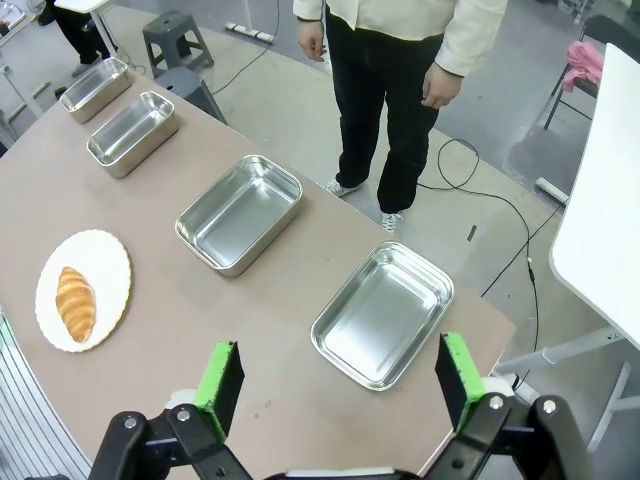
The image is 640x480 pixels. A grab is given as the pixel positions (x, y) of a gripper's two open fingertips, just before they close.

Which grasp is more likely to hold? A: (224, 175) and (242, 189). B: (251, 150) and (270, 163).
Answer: A

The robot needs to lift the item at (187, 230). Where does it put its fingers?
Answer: [[182, 263], [207, 242]]

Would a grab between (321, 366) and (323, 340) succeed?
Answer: No

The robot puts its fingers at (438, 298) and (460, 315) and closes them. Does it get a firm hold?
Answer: No

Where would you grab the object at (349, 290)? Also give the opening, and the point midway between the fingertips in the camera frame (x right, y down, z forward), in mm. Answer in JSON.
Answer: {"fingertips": [[341, 267], [378, 286]], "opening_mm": 58, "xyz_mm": [55, 42, 505]}

